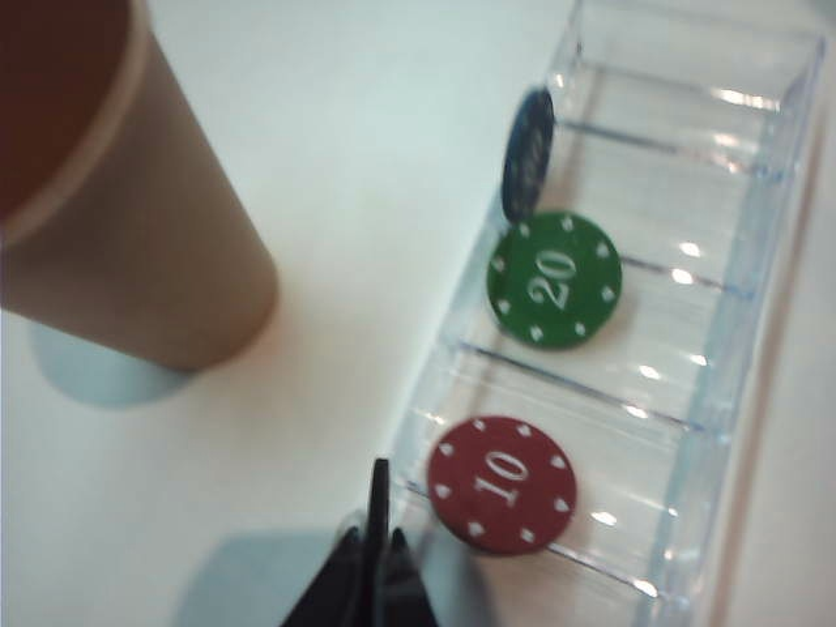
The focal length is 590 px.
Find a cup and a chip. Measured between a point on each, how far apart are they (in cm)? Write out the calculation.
Cup: at (135, 254), depth ≈ 12.8 cm
Chip: at (500, 480), depth ≈ 14.8 cm
Difference in the image plane ≈ 9.7 cm
Depth difference = 14.8 - 12.8 = 2.0 cm
Total distance = √(difference in the image plane² + depth difference²) = √(9.7² + 2.0²) = 9.9 cm
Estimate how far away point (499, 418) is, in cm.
16.0
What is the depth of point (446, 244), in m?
0.192
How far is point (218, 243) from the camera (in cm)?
15.7
